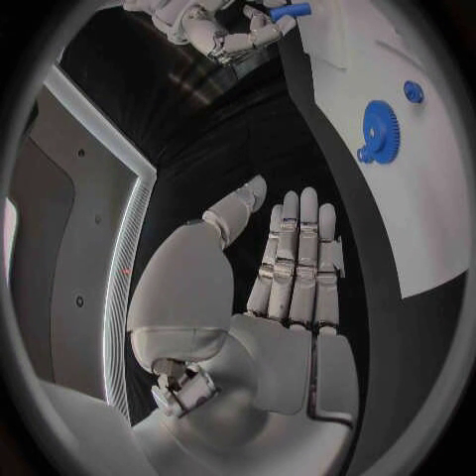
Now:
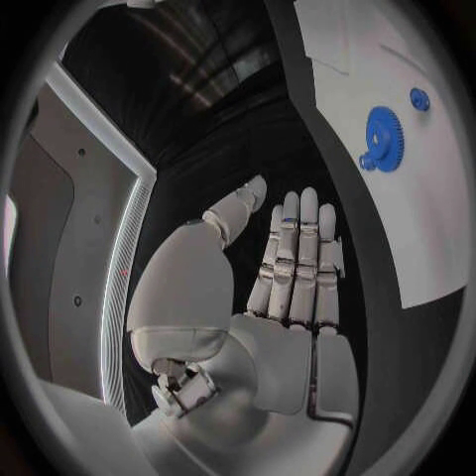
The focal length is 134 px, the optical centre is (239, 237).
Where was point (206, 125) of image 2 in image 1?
[206, 123]
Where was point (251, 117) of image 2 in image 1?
[250, 115]
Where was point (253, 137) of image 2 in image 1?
[252, 134]
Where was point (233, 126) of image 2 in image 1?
[232, 124]
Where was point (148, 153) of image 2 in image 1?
[147, 152]
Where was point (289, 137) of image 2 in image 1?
[288, 134]
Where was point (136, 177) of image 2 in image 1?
[136, 176]
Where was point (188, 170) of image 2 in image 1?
[188, 168]
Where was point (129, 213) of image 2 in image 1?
[129, 213]
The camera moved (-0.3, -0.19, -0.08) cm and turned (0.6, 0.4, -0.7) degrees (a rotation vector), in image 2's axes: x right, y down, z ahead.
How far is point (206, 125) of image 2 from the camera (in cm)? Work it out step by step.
Same point in image 1: (206, 123)
Lens distortion: too large to triangulate
Estimated depth ≈ 106.0 cm
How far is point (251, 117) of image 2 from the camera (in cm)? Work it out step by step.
Same point in image 1: (250, 115)
Lens distortion: too large to triangulate
Estimated depth ≈ 87.9 cm
